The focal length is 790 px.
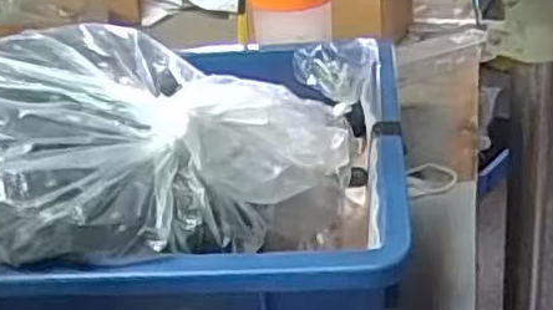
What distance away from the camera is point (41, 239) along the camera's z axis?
0.366 metres

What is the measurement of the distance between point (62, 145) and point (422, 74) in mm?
406

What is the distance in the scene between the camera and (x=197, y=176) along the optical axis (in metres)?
0.390

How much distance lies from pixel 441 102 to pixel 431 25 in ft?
0.559

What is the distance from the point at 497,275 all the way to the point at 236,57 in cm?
100.1

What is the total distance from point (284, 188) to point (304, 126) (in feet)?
0.123

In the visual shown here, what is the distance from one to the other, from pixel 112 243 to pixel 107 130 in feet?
0.203

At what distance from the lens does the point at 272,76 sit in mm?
598

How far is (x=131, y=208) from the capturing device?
0.369 metres

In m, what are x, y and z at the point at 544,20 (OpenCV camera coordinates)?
(0.230, -0.115, 0.669)

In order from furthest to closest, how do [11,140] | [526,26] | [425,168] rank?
[526,26] → [425,168] → [11,140]

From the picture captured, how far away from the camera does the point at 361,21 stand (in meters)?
0.767

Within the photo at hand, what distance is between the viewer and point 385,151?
45.0 centimetres

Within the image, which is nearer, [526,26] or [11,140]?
[11,140]

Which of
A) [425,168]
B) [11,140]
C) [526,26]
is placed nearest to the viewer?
[11,140]

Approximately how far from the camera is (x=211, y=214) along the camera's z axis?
396 mm

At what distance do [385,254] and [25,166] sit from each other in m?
0.172

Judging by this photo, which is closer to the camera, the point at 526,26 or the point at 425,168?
the point at 425,168

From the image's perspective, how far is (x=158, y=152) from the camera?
0.391 metres

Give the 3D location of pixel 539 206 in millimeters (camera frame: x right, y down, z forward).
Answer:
(248, 47, 754)

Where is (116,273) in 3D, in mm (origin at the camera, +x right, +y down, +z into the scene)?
(-74, 54, 373)

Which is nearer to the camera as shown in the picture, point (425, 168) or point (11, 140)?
point (11, 140)

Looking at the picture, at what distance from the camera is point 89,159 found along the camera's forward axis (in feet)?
1.251
